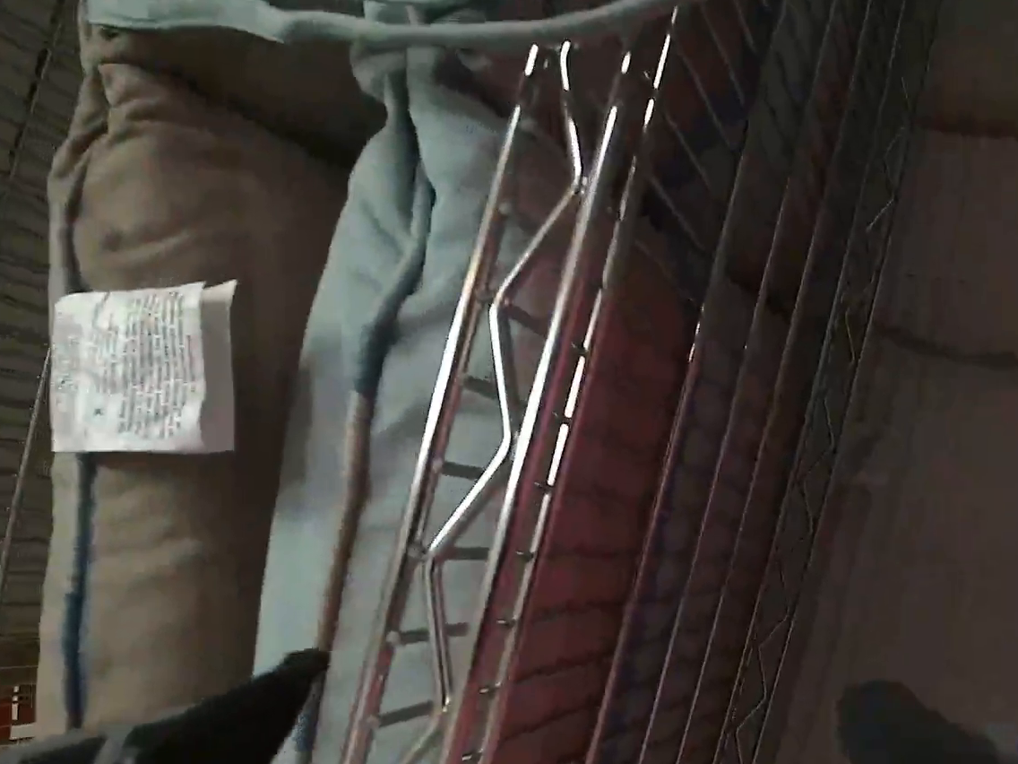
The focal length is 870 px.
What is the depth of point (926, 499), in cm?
70.0
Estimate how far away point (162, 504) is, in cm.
28.3
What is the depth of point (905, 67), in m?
0.601
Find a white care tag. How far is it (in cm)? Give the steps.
Location: (144, 383)
Endpoints: (143, 290), (143, 451)
Span in pixels = 451 - 290 = 161 px
Physical span ~ 4.8 cm
Depth = focal length * physical span / span in pixels = 870 * 4.8 / 161 = 25.9 cm
